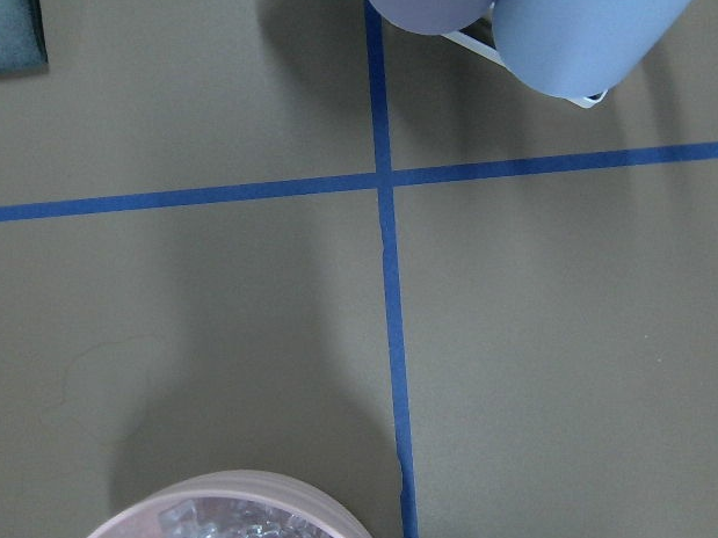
Measured from the camera, is the spot at pixel (51, 217) farther than the spot at pixel (585, 21)? Return a boolean.
Answer:
true
If I drew a straight line from the spot at pixel (585, 21) to the spot at pixel (169, 346), how long would it be in m? Roughly is fine.
Answer:
0.30 m
From where this photo was taken, how far away is the spot at pixel (51, 523) in m? Roughly is fine.
Answer:
0.38 m
depth from camera for the spot at pixel (236, 174)
Use m. Roughly is fine.
Answer:
0.35 m
How far back from the lens is the spot at pixel (655, 436) in m? Roughly is fine.
Answer:
0.34 m
Which one is more distant from the lens: the spot at pixel (314, 494) or the spot at pixel (169, 346)?
Answer:
the spot at pixel (169, 346)
